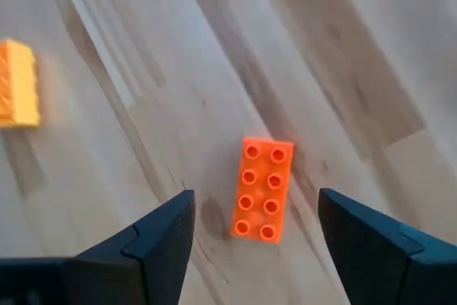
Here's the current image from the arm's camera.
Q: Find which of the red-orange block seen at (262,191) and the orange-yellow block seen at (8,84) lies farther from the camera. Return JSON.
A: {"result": "orange-yellow block"}
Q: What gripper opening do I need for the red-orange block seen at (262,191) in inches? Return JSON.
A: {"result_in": 1.3}
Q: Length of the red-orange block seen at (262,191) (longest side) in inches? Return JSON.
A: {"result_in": 2.5}
